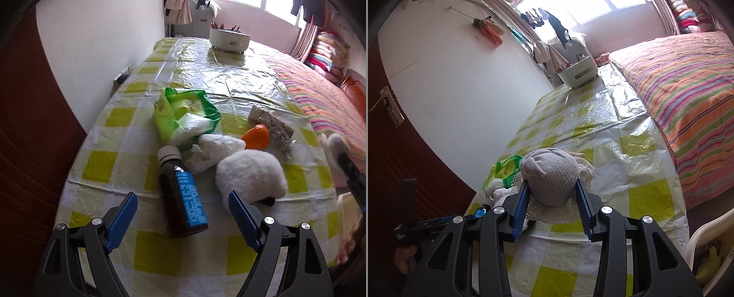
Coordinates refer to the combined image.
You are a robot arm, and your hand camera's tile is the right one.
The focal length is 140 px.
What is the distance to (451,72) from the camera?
60.5 cm

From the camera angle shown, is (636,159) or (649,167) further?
(636,159)

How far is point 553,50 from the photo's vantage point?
4.775ft

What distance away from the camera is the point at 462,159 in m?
0.608

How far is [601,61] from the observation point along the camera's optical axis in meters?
1.798

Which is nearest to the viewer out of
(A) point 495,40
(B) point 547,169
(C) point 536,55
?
(B) point 547,169

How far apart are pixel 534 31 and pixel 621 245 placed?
1.993 m

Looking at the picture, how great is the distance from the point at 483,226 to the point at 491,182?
275mm

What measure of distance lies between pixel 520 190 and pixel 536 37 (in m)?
1.905

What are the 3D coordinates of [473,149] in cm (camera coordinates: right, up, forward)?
(-42.3, 0.4, 67.8)

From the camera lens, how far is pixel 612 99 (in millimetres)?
376

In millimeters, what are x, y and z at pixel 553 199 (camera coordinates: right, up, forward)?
(0, -42, 114)

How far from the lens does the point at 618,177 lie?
7.40 inches

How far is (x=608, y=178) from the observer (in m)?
0.200

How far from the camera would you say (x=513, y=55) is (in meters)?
1.148

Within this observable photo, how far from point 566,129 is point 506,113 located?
0.672 metres

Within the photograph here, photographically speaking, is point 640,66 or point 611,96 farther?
point 640,66
